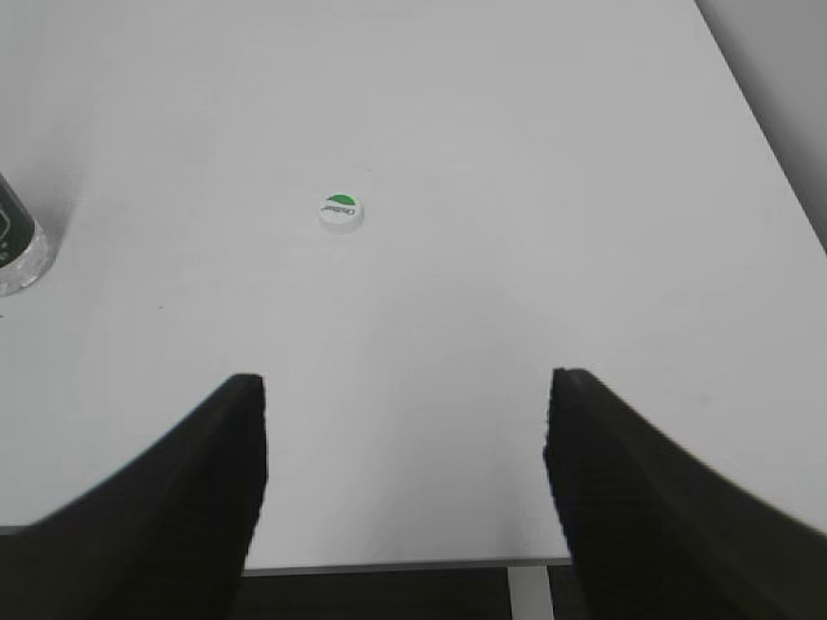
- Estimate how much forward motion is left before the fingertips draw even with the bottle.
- 27.7cm.
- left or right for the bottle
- Left.
